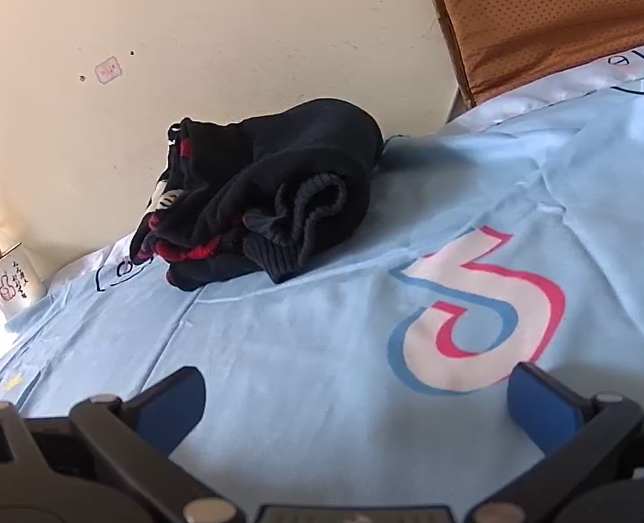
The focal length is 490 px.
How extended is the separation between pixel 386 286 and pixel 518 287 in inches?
2.69

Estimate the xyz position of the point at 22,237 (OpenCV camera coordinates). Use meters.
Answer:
(-0.443, -0.035, 0.626)

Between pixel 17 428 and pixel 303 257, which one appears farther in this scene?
pixel 303 257

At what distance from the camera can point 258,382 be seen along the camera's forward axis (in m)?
0.219

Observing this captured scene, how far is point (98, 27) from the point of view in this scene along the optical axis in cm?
47.3

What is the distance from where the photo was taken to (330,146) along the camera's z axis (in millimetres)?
296

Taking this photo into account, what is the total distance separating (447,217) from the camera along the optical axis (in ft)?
0.892

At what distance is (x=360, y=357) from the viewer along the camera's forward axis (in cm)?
20.1

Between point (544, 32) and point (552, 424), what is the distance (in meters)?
0.423

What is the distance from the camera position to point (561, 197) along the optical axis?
0.231 meters

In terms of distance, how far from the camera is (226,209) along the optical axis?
323 millimetres

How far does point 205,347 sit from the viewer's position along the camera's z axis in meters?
0.269

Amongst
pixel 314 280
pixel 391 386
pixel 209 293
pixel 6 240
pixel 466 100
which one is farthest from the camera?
pixel 6 240

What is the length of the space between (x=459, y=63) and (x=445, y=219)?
244 mm

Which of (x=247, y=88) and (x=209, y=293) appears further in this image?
(x=247, y=88)

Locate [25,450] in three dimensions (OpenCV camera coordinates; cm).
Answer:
(-5.0, 3.1, 6.7)

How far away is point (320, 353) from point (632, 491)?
169 millimetres

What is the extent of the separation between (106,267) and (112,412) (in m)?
0.474

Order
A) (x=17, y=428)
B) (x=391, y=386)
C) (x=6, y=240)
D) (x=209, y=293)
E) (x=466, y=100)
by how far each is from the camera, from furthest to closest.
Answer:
(x=6, y=240), (x=466, y=100), (x=209, y=293), (x=391, y=386), (x=17, y=428)

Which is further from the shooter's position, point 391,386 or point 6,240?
point 6,240

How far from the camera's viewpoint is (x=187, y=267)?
34.9 cm

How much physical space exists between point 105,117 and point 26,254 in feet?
0.786

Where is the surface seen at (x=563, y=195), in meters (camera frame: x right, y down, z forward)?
(0.125, -0.035, 0.232)
